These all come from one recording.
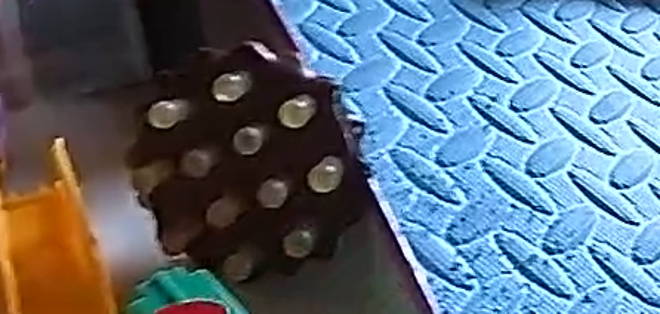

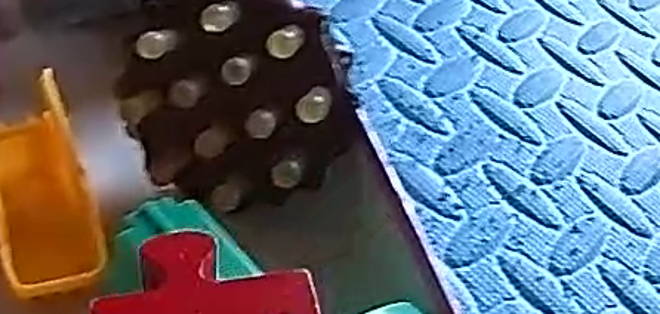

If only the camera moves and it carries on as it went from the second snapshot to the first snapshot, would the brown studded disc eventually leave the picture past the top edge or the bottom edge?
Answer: the bottom edge
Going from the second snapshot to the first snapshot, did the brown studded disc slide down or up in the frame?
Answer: down
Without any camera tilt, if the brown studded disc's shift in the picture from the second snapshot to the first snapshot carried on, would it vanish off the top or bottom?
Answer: bottom
